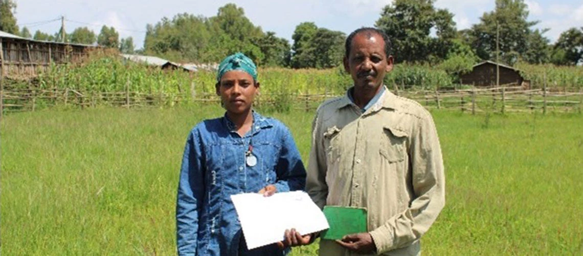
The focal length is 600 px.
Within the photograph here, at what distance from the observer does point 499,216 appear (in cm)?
570

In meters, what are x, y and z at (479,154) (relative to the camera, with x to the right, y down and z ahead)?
(3.05, 0.44, 9.76)

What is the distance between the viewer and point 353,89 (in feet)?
7.41

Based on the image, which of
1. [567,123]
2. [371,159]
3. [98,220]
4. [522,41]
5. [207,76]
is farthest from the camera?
[522,41]

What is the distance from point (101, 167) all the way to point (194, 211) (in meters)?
5.44

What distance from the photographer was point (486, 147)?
10.9 m

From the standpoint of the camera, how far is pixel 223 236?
2363 mm

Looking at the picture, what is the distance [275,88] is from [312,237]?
2444 centimetres

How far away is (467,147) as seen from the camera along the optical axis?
1073 cm

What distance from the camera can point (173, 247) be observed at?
4496 mm

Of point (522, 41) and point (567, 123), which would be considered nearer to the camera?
point (567, 123)

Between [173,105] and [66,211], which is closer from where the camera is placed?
[66,211]

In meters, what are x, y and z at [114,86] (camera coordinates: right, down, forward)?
(-6.90, -1.62, 23.38)

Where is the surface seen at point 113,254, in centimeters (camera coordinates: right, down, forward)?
(-127, 90, 429)

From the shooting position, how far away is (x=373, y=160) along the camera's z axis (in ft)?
7.08

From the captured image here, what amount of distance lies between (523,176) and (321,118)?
20.5ft

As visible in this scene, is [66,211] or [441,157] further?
[66,211]

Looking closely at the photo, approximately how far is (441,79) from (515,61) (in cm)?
2376

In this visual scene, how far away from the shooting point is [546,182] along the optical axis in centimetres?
753

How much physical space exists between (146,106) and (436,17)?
34714 mm

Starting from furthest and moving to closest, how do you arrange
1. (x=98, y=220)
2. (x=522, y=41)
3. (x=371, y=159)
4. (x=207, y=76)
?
(x=522, y=41) > (x=207, y=76) > (x=98, y=220) > (x=371, y=159)

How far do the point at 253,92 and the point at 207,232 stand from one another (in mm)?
590

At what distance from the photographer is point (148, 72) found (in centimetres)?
2481
